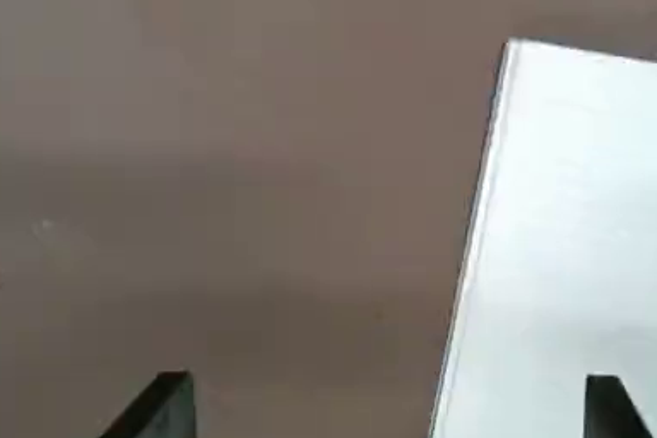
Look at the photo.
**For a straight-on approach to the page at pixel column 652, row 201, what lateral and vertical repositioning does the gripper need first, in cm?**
right by 10.3, up by 2.0

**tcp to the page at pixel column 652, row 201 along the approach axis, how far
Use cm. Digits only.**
13.7

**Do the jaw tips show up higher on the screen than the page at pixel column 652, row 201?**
no

